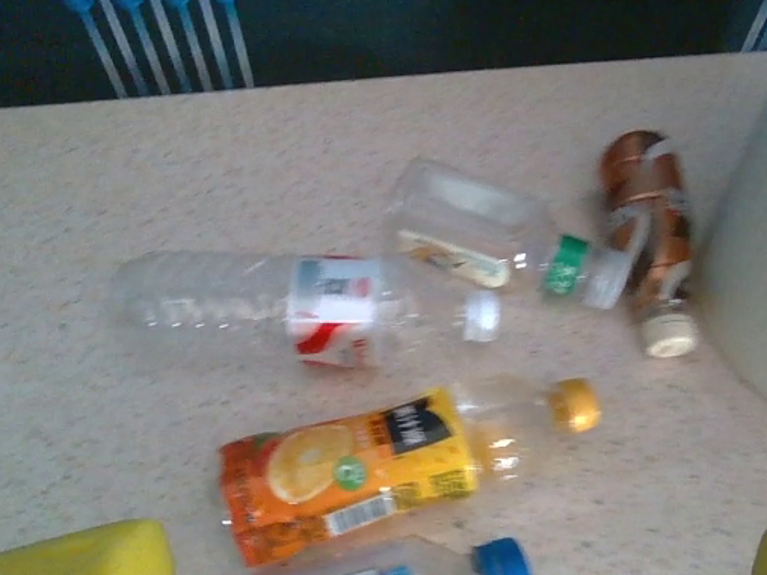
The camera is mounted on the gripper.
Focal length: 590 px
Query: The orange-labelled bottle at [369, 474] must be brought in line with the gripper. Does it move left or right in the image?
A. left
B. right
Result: B.
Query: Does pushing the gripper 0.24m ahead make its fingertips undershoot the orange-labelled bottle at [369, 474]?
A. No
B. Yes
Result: A.
